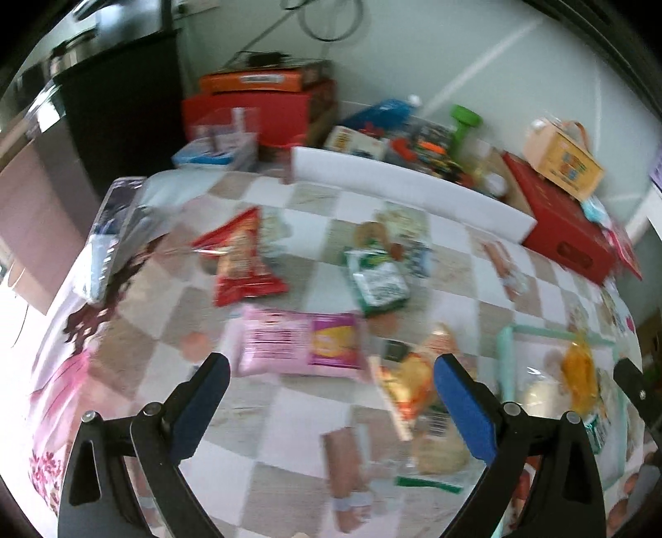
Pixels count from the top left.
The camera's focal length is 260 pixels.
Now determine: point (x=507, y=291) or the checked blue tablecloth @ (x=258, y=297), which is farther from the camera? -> No checked blue tablecloth visible
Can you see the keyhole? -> No
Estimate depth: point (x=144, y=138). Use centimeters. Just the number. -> 35.1
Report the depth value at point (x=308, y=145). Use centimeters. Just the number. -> 38.8
